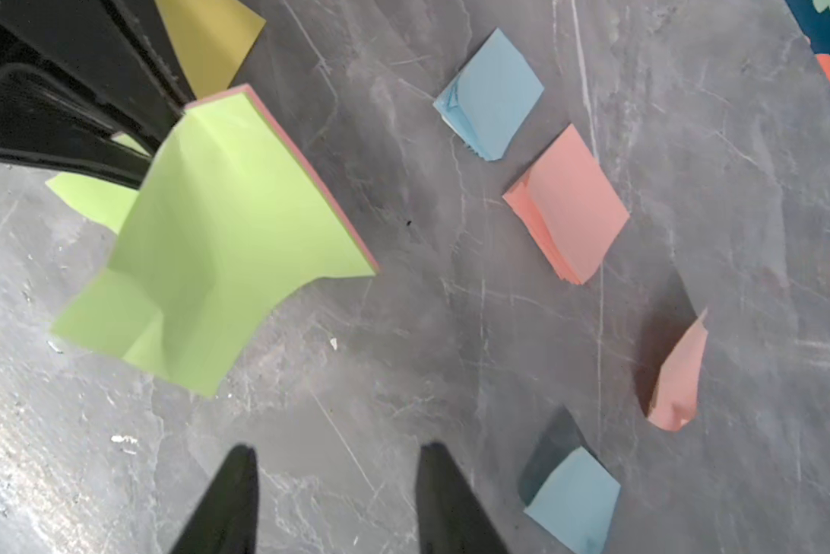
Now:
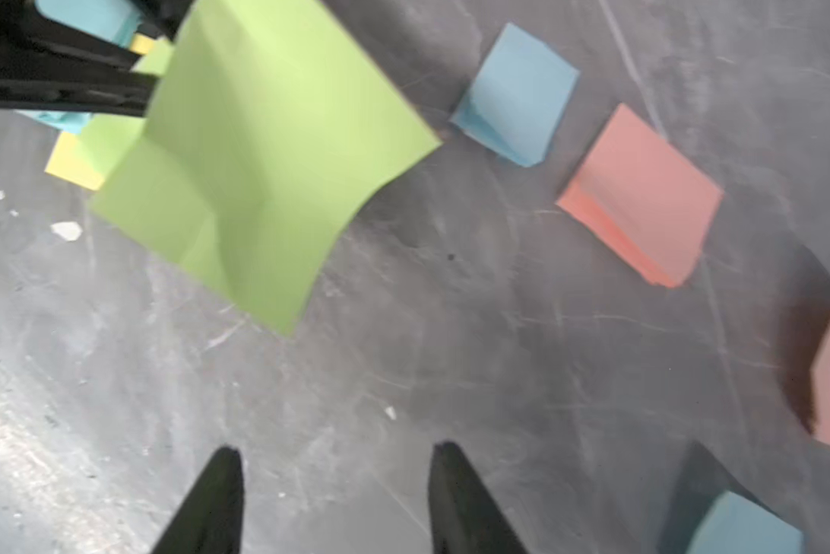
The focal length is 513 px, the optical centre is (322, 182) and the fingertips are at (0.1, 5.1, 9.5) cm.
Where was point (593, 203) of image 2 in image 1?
[532, 203]
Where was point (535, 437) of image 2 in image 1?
[445, 382]
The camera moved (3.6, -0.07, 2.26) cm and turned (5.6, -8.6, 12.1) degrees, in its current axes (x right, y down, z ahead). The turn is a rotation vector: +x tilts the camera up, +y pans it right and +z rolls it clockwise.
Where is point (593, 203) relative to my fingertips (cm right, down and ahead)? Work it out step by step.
Match in image 1: (532, 203)
Lens distortion: small
Without the rotation = (532, 203) rotated by (-5.6, 8.6, -12.1) degrees = (635, 200)
Parallax in x = 635 - 593 = 42 px
Pixels from centre = 635 - 322 = 313 px
Depth = (focal length * move right - pixels from centre * move ahead) / parallax = (513 * 3.6 - 313 * 2.26) / 42 = (1846.8 - 707.38) / 42 = 1139.42 / 42 = 27.1 cm
Right of the camera = (x - centre x) * depth / focal length = (593 - 322) * 27.1 / 513 = 14.3 cm
Down from the camera = (y - centre y) * depth / focal length = (203 - 182) * 27.1 / 513 = 1.1 cm
From the fingertips = (right, down, depth) - fingertips = (14.3, 1.1, 27.1) - (0.1, 5.1, 9.5) = (14.2, -4.0, 17.6) cm
Between the fingers? no
